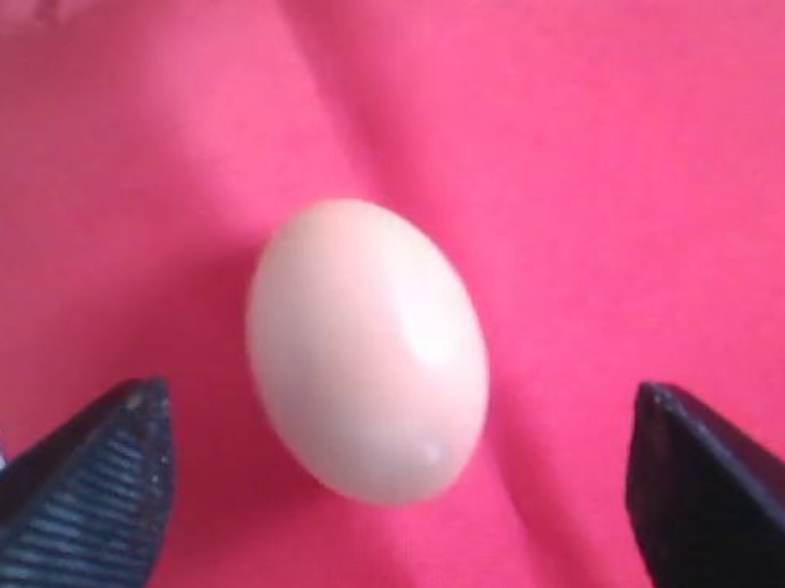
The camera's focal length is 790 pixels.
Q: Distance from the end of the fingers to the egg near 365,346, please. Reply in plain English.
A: 19 millimetres.
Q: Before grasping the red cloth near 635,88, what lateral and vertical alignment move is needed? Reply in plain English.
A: Shift it 52 millimetres to the right and 37 millimetres up.
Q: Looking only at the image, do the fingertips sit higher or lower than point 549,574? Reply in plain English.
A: The fingertips are higher in the image.
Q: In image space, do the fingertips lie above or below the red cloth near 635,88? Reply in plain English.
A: In the photo, the fingertips are below the red cloth near 635,88.
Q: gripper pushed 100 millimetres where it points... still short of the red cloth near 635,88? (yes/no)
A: No
